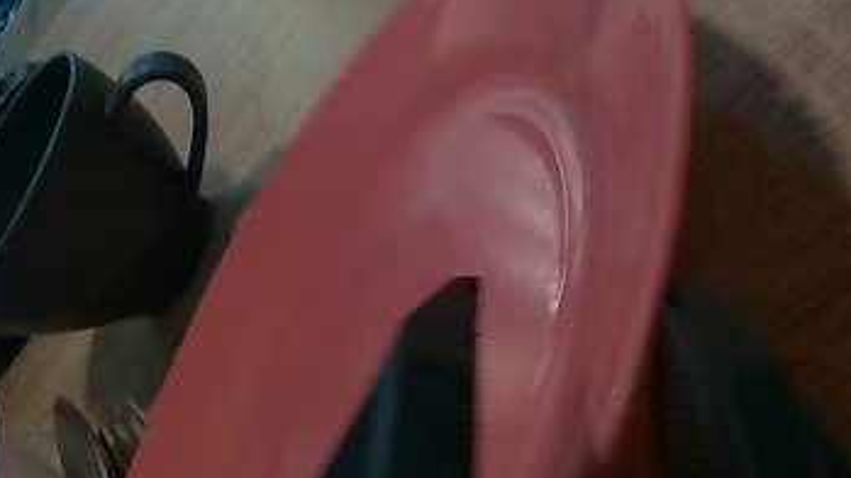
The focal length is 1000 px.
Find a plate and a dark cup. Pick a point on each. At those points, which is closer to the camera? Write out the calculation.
Plate: pixel (501, 142), depth: about 20.1 cm
Dark cup: pixel (79, 220), depth: about 28.9 cm
Comparison: 20.1 < 28.9
Closer: plate
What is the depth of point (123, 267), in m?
0.304
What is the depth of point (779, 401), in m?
0.084
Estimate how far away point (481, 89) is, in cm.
21.3
